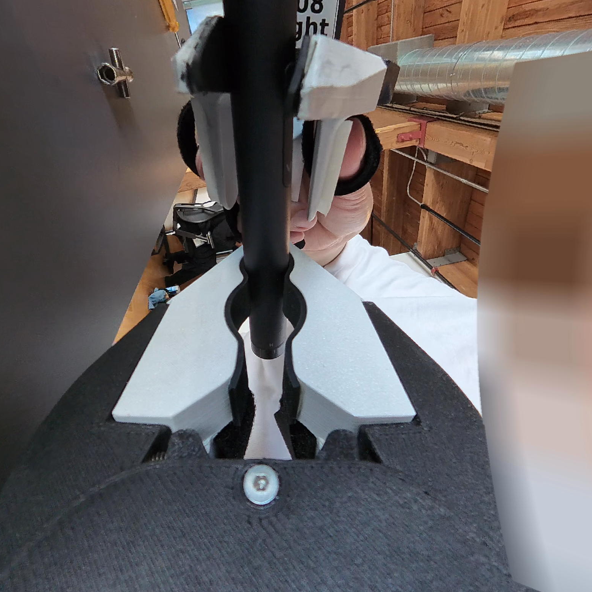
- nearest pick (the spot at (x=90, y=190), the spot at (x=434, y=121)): The spot at (x=90, y=190)
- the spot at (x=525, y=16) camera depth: 2253mm
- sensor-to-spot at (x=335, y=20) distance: 163mm
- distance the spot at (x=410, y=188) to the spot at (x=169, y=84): 4489mm
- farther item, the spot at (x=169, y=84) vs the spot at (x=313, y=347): The spot at (x=169, y=84)
